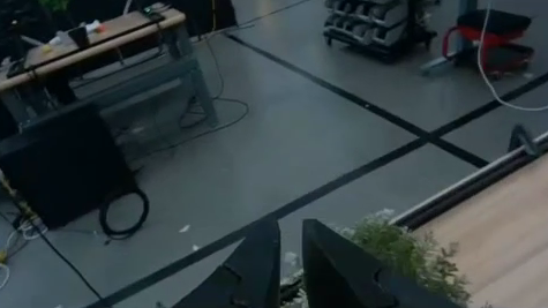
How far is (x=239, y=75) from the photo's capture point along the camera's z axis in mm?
3620

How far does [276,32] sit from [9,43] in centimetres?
278.5

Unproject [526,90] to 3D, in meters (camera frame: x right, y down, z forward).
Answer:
(1.576, -0.393, 2.423)

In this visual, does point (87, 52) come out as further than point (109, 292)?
Yes

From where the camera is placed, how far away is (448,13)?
3.507 m

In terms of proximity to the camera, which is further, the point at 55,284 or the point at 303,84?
the point at 303,84

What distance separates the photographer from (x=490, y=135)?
2140 millimetres

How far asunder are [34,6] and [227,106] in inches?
63.50

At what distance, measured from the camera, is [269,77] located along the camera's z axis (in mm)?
3426

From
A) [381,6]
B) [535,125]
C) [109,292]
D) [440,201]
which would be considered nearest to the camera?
[440,201]

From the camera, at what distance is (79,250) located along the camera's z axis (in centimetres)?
203.1

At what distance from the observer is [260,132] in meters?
2.698

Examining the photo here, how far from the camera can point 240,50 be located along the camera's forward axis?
4.198 metres

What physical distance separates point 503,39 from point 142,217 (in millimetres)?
2533

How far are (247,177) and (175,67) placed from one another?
107.0 cm

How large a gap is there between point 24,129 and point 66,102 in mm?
572

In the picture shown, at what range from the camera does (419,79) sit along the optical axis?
2.841m

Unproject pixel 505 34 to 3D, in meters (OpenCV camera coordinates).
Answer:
(1.474, -0.760, 2.484)

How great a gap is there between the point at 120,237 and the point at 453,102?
2.228 m

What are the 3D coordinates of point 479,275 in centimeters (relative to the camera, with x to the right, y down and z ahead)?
(28.4, 16.8, 52.0)

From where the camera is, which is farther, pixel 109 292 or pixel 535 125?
pixel 535 125

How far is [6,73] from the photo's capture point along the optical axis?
7.234 feet

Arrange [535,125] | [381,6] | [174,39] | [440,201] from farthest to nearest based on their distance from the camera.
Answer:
[381,6], [174,39], [535,125], [440,201]
